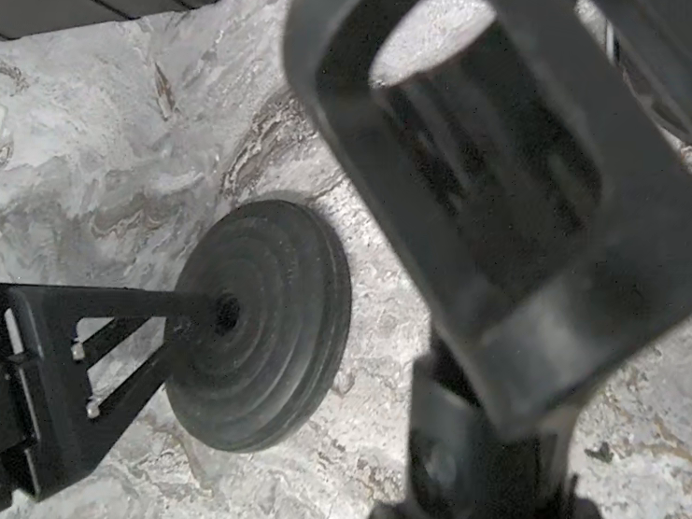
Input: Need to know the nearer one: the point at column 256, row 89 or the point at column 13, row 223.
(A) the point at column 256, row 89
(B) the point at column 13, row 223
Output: (A)
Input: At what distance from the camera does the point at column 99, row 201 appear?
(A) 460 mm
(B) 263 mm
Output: (A)
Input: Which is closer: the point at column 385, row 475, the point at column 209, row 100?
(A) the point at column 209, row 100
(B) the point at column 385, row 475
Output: (B)
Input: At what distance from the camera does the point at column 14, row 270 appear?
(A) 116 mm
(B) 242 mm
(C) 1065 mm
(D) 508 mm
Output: (D)
